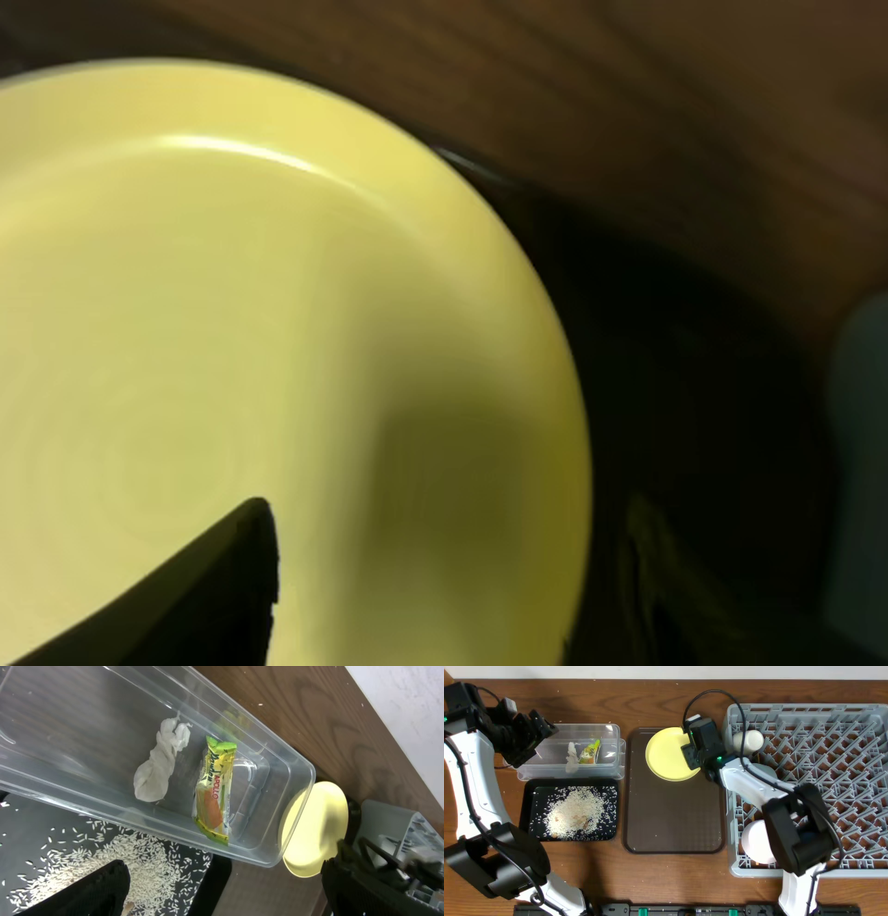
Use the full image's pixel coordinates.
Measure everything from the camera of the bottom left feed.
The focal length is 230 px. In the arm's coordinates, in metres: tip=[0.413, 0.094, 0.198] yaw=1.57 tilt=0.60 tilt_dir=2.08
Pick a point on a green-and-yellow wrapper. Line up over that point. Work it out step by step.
Green-and-yellow wrapper: pixel (216, 791)
Spot straight below the gripper: (139, 797)
Gap right in the image ≈ 0.080 m
Gap up in the image ≈ 0.005 m
Image right, in the arm's axes = (cos(yaw), sin(yaw)) = (cos(1.57), sin(1.57)) = (0.001, 1.000)
Image up, in the arm's axes = (-sin(yaw), cos(yaw)) = (-1.000, 0.001)
Move = gap right × image right + gap up × image up = 0.080 × (0.001, 1.000) + 0.005 × (-1.000, 0.001) = (-0.005, 0.080) m
Goal = tip + move = (0.413, 0.094) + (-0.005, 0.080) = (0.408, 0.174) m
Distance to move = √((-0.005)² + 0.080²) = 0.080 m
Lined up before moving (within 0.02 m)? 0.080 ≥ 0.02, so no
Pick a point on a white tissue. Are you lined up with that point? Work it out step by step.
White tissue: pixel (161, 760)
Spot straight below the gripper: (139, 797)
Gap right in the image ≈ 0.025 m
Gap up in the image ≈ 0.040 m
Image right, in the arm's axes = (cos(yaw), sin(yaw)) = (cos(1.57), sin(1.57)) = (0.001, 1.000)
Image up, in the arm's axes = (-sin(yaw), cos(yaw)) = (-1.000, 0.001)
Move = gap right × image right + gap up × image up = 0.025 × (0.001, 1.000) + 0.040 × (-1.000, 0.001) = (-0.040, 0.025) m
Goal = tip + move = (0.413, 0.094) + (-0.040, 0.025) = (0.373, 0.119) m
Distance to move = √((-0.040)² + 0.025²) = 0.047 m
Lined up (within 0.02 m)? 0.047 ≥ 0.02, so no
